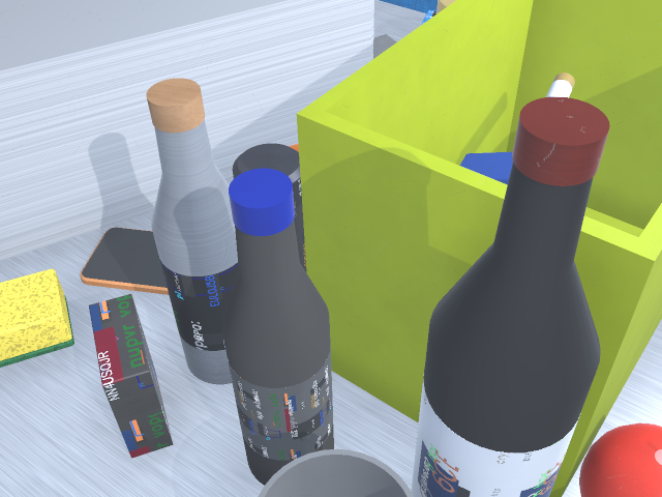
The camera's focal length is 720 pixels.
Tell me how far into the scene the box at <129, 376> sits, measured from the camera. Roughly is fine.
44 cm
What's the camera's distance to point <508, 198>? Roughly is fine.
27 cm
Work out how far the bottle at <192, 227> is from the camera's viewpoint. Roughly is fine.
44 cm
Which object, point <345, 31> or point <657, 24>, has more distance to the camera?
point <345, 31>
How much distance separates the camera from point <24, 280>? Roughly is fine.
57 cm
Work out how far the box at <129, 376> is from the bottle at <192, 227>. Roughly is fine.
10 cm
